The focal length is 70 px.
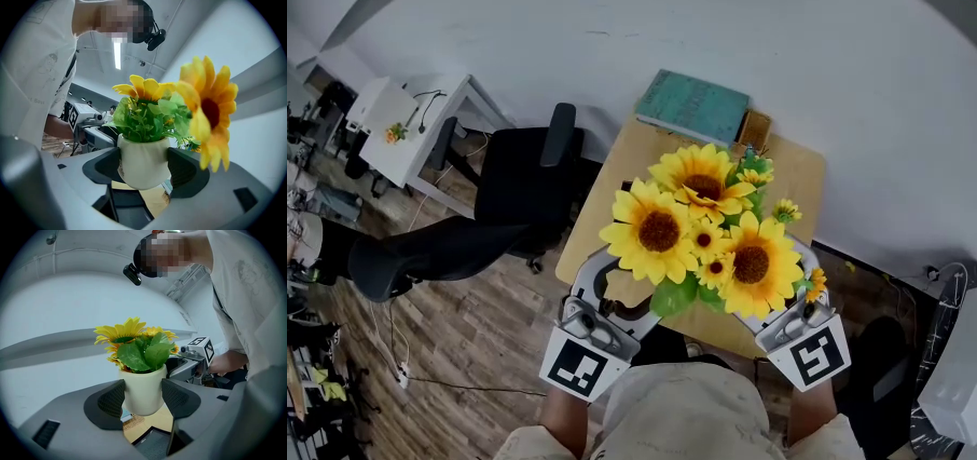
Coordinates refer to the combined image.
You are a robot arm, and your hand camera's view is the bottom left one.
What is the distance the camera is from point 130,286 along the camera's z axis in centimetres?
101.9

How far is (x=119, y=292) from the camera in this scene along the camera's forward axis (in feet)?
2.494

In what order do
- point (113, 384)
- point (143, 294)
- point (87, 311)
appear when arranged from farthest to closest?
point (143, 294) → point (87, 311) → point (113, 384)

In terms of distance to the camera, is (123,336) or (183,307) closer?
(123,336)

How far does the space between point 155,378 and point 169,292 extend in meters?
2.997

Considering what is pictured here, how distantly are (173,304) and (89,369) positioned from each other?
255.7 centimetres

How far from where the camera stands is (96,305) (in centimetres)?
50.4

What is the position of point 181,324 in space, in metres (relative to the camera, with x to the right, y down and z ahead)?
(0.860, -0.483, 1.417)

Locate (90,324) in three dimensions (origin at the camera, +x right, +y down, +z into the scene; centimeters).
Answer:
(-39.9, -15.4, 40.9)

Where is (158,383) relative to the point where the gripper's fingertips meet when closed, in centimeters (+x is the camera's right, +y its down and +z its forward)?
(1.2, 0.1, -2.0)

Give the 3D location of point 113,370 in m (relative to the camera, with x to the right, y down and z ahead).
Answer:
(-0.255, 0.212, 0.523)

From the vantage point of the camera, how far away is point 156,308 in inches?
42.57

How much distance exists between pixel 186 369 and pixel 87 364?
2.058ft

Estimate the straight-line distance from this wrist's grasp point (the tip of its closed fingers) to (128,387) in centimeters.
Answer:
3.8

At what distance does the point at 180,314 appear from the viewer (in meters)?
1.788

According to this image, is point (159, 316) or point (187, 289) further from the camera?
point (187, 289)

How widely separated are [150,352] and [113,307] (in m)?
0.702

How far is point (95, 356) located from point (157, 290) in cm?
248.2

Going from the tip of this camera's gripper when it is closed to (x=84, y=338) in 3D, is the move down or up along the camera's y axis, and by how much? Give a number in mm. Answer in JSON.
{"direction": "up", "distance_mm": 112}

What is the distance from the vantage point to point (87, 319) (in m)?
0.408

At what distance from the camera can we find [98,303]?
0.522 metres

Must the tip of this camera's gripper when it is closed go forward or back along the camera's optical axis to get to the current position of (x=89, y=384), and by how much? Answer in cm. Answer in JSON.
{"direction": "forward", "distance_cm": 27.3}

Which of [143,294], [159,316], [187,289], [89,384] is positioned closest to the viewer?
[89,384]

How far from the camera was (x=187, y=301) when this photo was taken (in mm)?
2325

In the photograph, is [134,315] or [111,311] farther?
[134,315]

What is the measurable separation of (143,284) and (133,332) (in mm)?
2128

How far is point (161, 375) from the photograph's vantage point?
0.307 feet
